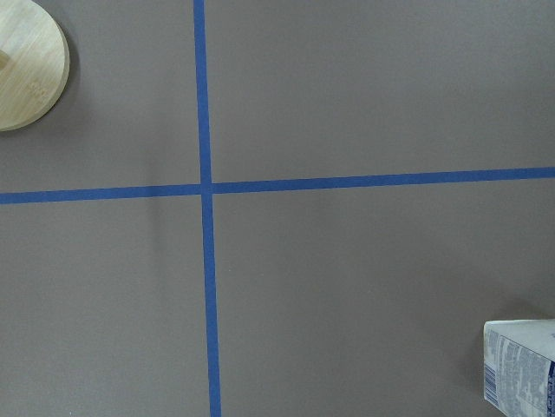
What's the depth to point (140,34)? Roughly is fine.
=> 37 cm
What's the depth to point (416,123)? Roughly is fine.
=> 37 cm
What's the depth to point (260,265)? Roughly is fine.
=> 37 cm
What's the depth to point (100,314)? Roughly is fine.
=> 37 cm
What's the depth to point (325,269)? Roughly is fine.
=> 37 cm
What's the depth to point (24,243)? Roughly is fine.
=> 37 cm
